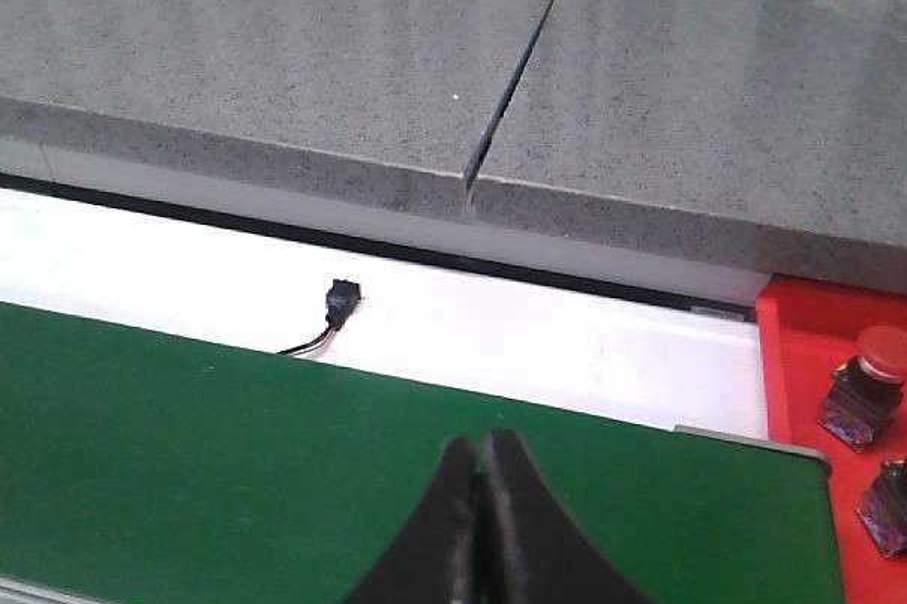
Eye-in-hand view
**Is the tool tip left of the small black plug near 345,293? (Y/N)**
N

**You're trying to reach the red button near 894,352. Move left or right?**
right

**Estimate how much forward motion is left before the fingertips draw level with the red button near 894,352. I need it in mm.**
287 millimeters

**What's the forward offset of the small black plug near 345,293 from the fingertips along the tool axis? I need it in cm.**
40.5 centimeters

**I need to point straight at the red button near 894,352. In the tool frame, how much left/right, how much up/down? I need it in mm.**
232 millimeters right and 110 millimeters down

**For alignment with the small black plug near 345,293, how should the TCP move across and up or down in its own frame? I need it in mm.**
100 millimeters left and 119 millimeters down

